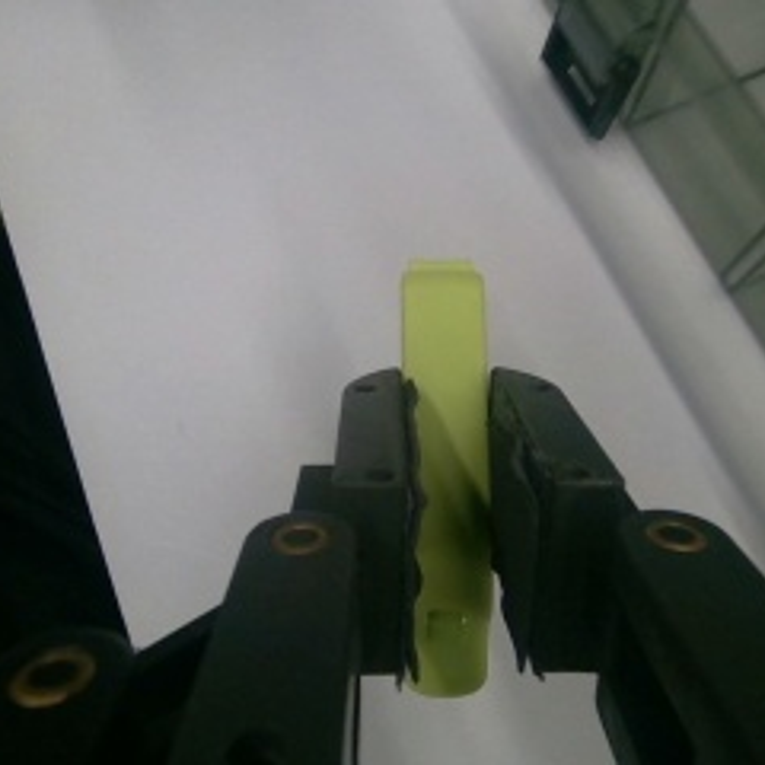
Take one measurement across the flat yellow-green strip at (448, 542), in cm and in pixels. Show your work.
Real size ≈ 5.7 cm
Edges: (444, 262), (451, 695)
Size in pixels = √((451 - 444)² + (695 - 262)²) = 433 px
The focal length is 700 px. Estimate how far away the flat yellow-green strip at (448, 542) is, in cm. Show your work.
Depth = focal length × real size / size in pixels = 700 × 5.7 / 433 = 9.2 cm
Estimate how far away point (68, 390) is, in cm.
16.1
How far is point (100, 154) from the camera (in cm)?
17.9
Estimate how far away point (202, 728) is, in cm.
4.6
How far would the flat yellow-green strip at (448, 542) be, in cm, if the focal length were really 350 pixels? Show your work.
Depth = focal length × real size / size in pixels = 350 × 5.7 / 433 = 4.6 cm
